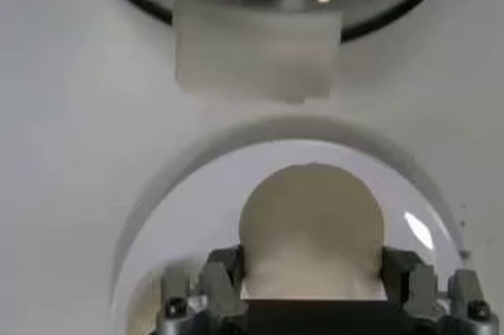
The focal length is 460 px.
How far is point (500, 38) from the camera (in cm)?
46.7
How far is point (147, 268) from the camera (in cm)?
38.5
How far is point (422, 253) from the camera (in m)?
0.432
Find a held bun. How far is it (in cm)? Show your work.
Position in the image: (312, 228)
Opposite edges: (239, 231), (384, 231)
Span in pixels = 384 - 239 = 145 px
Actual span ≈ 7.3 cm
Distance = focal length × actual span / span in pixels = 460 × 7.3 / 145 = 23.2 cm
